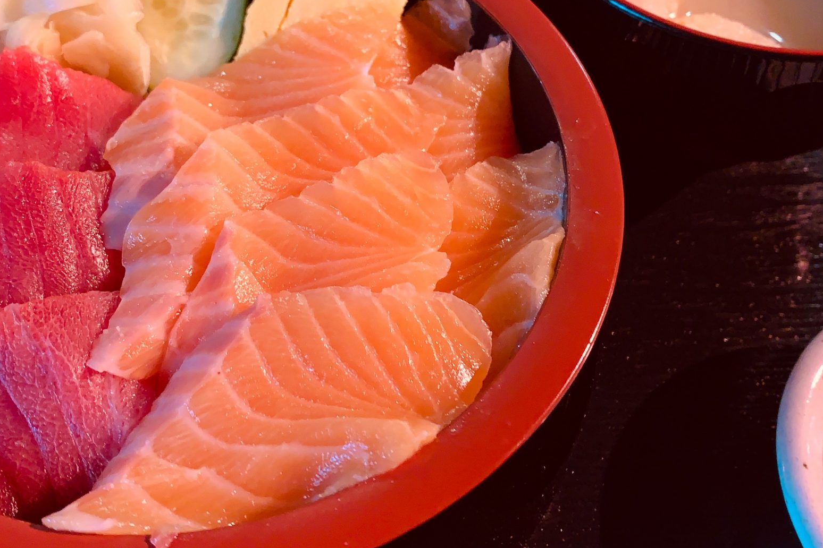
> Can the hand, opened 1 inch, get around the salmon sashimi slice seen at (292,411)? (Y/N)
N
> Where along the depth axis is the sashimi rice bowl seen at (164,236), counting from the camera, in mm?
206 millimeters
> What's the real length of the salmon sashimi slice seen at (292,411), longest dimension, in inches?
3.4 inches
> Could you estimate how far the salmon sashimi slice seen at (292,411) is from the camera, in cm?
18.8 centimeters
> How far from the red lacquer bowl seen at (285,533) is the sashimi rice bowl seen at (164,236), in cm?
6.6 centimeters
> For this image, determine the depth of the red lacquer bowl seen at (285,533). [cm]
17.2 centimeters
